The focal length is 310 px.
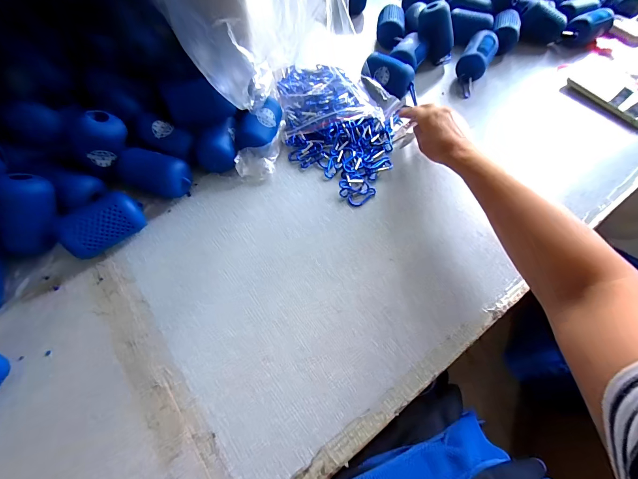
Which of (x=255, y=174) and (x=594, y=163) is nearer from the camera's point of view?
(x=255, y=174)

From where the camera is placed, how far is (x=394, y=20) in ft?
2.050

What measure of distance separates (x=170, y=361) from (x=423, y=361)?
272 millimetres

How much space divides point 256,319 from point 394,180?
28.3 cm

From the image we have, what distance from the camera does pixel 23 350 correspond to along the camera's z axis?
1.107 feet

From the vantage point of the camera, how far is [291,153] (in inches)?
19.24

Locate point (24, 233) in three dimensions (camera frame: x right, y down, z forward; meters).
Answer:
(-0.334, -0.006, 0.355)

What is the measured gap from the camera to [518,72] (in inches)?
24.62

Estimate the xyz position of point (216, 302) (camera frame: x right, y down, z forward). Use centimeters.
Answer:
(-12.1, 7.3, 36.7)

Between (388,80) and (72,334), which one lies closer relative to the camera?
(72,334)

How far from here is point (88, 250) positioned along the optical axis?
1.203 feet

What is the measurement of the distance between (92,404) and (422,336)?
1.151 feet

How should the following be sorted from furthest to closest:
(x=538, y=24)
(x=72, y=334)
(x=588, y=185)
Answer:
(x=538, y=24)
(x=588, y=185)
(x=72, y=334)

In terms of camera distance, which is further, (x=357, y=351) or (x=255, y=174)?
(x=255, y=174)

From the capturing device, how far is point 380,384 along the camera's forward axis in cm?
32.6

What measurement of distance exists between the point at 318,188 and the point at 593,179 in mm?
447

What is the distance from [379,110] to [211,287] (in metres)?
0.384

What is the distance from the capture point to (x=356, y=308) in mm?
365

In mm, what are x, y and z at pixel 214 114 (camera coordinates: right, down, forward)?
(-154, -184, 461)

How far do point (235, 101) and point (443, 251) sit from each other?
1.123ft

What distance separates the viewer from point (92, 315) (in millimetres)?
357

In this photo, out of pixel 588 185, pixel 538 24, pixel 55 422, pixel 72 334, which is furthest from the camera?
pixel 538 24

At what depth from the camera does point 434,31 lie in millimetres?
590
